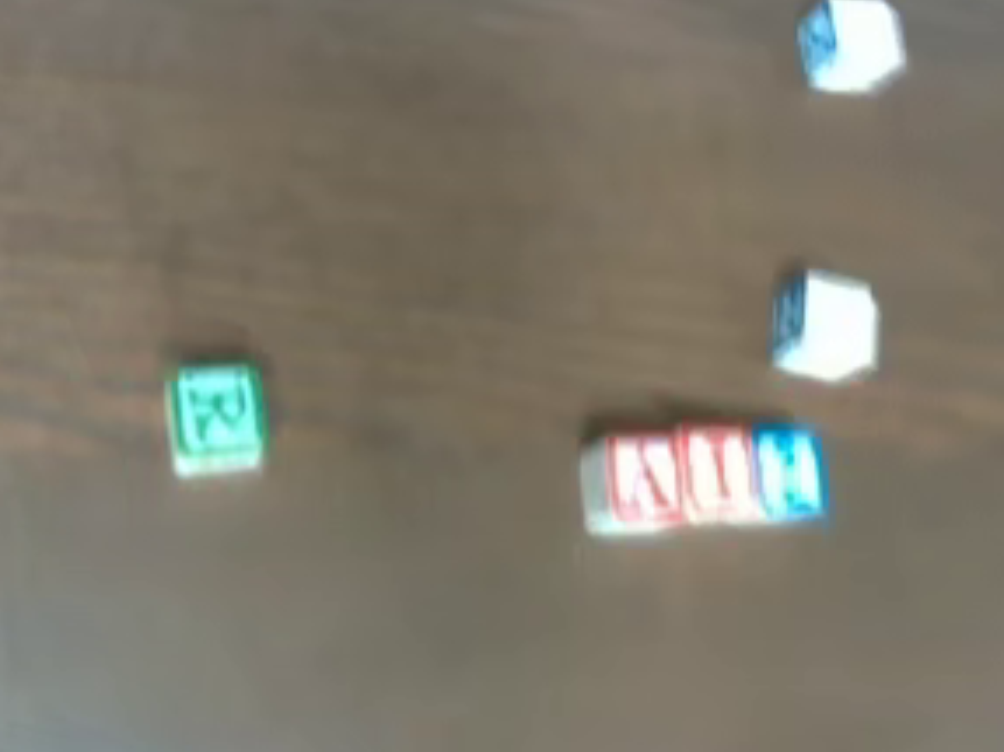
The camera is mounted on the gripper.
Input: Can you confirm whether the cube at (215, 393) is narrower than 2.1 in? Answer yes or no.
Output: yes
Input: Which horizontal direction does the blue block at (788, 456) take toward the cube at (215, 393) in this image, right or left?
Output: left
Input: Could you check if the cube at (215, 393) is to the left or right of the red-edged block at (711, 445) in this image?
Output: left
